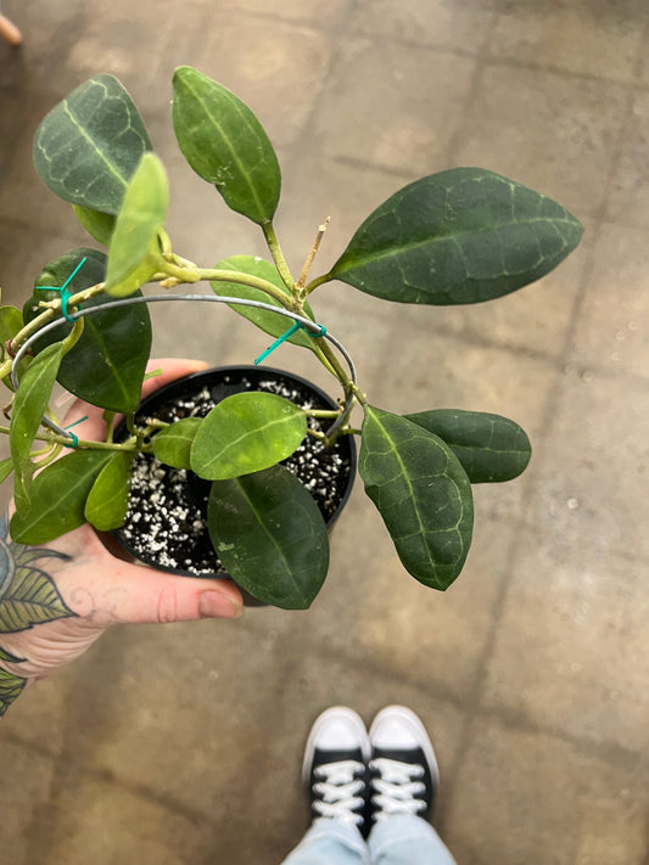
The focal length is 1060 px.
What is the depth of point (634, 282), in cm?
86.4
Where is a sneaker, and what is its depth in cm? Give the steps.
Position in the image: (337, 767)
Endpoints: (336, 706), (342, 821)
Size in the image = sqrt((342 - 336)^2 + (821 - 706)^2) = 115 px
Physical size: about 8.7 cm
Depth = focal length * physical size / size in the image = 1060 * 8.7 / 115 = 80.2 cm
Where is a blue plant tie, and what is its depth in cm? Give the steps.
Position in the image: (287, 337)
Endpoints: (255, 359), (323, 325)
Size in the image = sqrt((323 - 255)^2 + (359 - 325)^2) = 76 px
Physical size: about 3.7 cm
Depth = focal length * physical size / size in the image = 1060 * 3.7 / 76 = 51.6 cm
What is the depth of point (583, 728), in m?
0.779
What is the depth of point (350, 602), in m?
0.810
